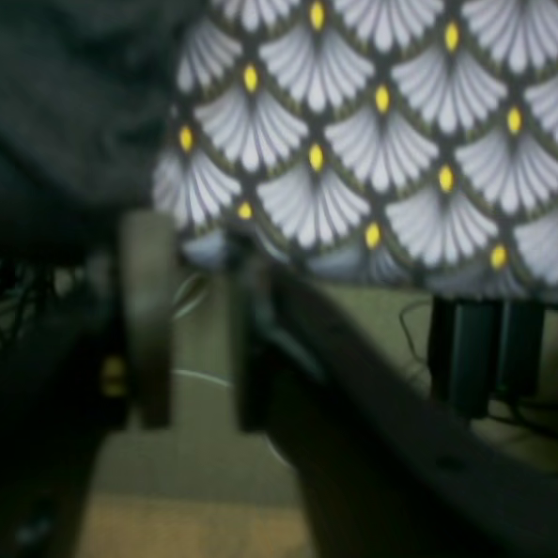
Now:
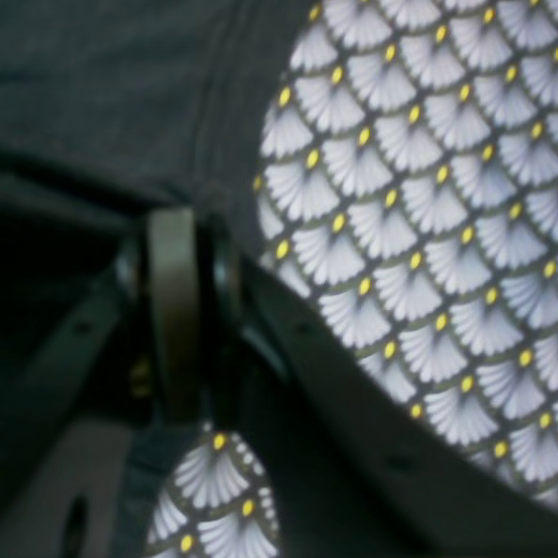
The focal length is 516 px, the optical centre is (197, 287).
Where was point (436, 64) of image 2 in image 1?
out of view
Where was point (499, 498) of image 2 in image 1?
on the gripper
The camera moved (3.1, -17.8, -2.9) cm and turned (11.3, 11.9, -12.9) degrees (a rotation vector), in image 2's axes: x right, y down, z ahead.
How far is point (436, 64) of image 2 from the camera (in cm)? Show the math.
Same point in image 1: out of view, so can't triangulate
Depth ≈ 23.0 cm
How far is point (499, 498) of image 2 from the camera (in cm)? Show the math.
Same point in image 1: it moves with the camera, so can't triangulate
Depth ≈ 5.3 cm
